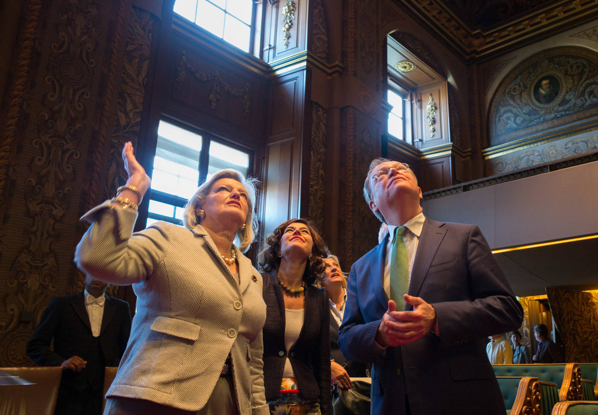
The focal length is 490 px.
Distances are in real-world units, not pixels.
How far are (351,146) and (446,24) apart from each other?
16.4ft

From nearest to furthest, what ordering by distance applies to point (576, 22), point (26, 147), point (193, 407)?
point (193, 407), point (26, 147), point (576, 22)

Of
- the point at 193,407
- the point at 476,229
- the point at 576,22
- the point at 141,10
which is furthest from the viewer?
the point at 576,22

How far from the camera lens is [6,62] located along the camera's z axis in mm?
4338

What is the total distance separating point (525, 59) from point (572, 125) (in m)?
2.09

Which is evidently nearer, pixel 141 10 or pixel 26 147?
pixel 26 147

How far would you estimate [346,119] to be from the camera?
24.8ft

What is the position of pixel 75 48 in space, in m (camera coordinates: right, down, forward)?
(-2.11, -1.51, 4.75)

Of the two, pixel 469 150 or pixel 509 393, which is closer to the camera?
pixel 509 393

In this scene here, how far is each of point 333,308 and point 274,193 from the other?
4228 millimetres

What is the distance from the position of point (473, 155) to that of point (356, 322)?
9.75 metres

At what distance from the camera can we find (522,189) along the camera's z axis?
7.58 m

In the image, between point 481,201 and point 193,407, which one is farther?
point 481,201

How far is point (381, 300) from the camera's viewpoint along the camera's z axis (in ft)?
4.90

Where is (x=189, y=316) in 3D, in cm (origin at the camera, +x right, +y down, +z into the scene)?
(-29, 29, 130)

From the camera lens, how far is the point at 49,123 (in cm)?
444

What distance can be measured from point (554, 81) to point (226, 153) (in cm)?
736

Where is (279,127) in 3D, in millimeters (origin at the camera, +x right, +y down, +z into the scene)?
(-287, -1202, 7330)

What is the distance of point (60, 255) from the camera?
14.1 ft

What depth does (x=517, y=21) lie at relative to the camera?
1059cm

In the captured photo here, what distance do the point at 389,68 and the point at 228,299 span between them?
31.8 ft

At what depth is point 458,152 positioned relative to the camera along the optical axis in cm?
1024

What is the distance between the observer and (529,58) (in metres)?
10.5
